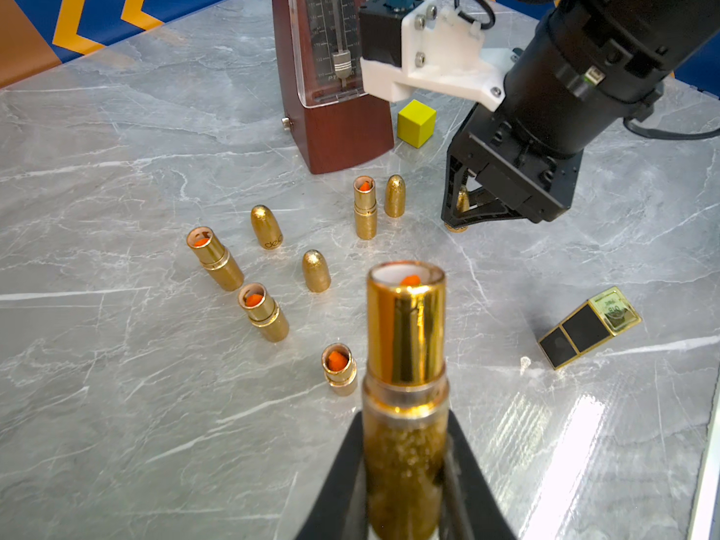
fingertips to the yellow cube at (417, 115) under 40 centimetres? Yes.
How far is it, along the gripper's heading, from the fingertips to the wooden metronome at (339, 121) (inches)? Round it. 10 inches.
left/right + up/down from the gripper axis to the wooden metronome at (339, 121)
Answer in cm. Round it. Left 6 centimetres, then up 4 centimetres.
